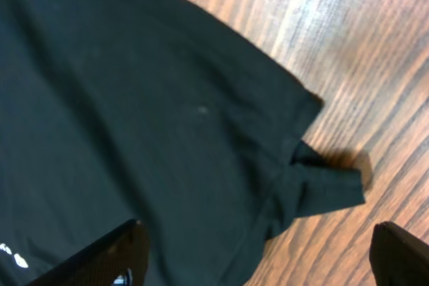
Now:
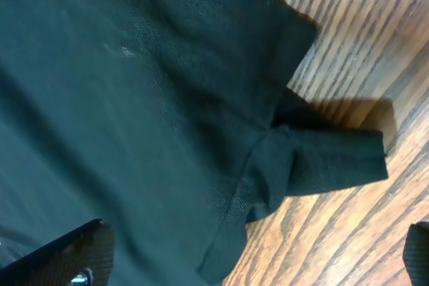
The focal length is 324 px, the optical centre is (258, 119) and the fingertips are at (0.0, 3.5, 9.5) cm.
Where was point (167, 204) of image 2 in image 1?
[201, 225]
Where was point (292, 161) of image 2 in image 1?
[301, 190]
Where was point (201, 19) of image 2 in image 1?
[251, 93]
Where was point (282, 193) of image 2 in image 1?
[292, 215]
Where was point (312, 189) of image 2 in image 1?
[314, 211]
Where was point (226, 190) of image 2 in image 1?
[254, 209]
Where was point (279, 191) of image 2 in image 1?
[290, 213]
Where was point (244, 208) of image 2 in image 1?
[265, 224]
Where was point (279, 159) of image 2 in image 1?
[292, 188]
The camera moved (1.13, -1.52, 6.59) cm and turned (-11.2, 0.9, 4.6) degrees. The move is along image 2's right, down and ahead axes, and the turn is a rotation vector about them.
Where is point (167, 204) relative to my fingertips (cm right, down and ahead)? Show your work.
In image 1: (201, 225)
Lens distortion: small
With the camera's turn undone = (201, 225) rotated by (11.2, -0.9, -4.6) degrees = (204, 163)
Parallax in y = 163 - 204 = -41 px
Pixels from centre = 163 - 119 = 44 px
Depth = (focal length * move down - pixels from centre * move ahead) / parallax = (324 * (-1.52) - 44 * 6.59) / (-41) = (-492.48 - 289.96) / (-41) = -782.44 / (-41) = 19.1 cm
Right of the camera = (x - centre x) * depth / focal length = (167 - 258) * 19.1 / 324 = -5.4 cm
Down from the camera = (y - centre y) * depth / focal length = (204 - 119) * 19.1 / 324 = 5.0 cm
From the fingertips = (right, down, depth) - fingertips = (-5.4, 5.0, 19.1) - (0.0, 3.5, 9.5) = (-5.4, 1.5, 9.6) cm
Would the fingertips close on that exact spot? no
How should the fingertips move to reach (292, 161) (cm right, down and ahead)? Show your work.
In image 1: (301, 190)
Lens distortion: small
With the camera's turn undone = (301, 190) rotated by (11.2, -0.9, -4.6) degrees = (298, 122)
Parallax in y = 122 - 161 = -39 px
Pixels from centre = 122 - 119 = 3 px
Depth = (focal length * move down - pixels from centre * move ahead) / parallax = (324 * (-1.52) - 3 * 6.59) / (-39) = (-492.48 - 19.77) / (-39) = -512.25 / (-39) = 13.1 cm
Right of the camera = (x - centre x) * depth / focal length = (292 - 258) * 13.1 / 324 = 1.4 cm
Down from the camera = (y - centre y) * depth / focal length = (161 - 119) * 13.1 / 324 = 1.7 cm
From the fingertips = (right, down, depth) - fingertips = (1.4, 1.7, 13.1) - (0.0, 3.5, 9.5) = (1.4, -1.8, 3.6) cm
Would the fingertips close on that exact spot? no
